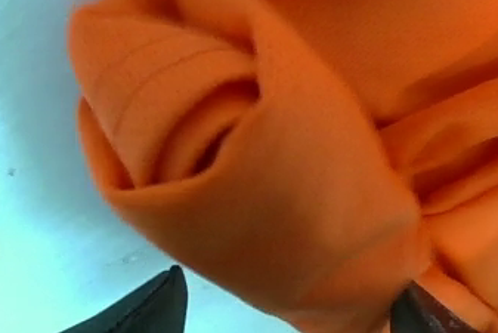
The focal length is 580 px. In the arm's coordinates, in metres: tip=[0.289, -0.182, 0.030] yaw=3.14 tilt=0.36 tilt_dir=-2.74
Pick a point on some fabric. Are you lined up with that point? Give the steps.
Fabric: at (486, 82)
Where the gripper would land: (286, 287)
Offset right in the image: about 0.057 m
Offset up in the image: about 0.041 m
Image right, in the arm's axes = (cos(yaw), sin(yaw)) = (cos(3.14), sin(3.14)) = (-1.000, 0.002)
Image up, in the arm's axes = (-sin(yaw), cos(yaw)) = (-0.002, -1.000)
Move = offset right * image right + offset up * image up = 0.057 * (-1.000, 0.002) + 0.041 * (-0.002, -1.000) = (-0.057, -0.041) m
Target = tip + move = (0.289, -0.182) + (-0.057, -0.041) = (0.232, -0.223) m
Distance to move = sqrt((-0.057)^2 + (-0.041)^2) = 0.070 m
Lined up (within 0.02 m)? 0.070 >= 0.02, so no
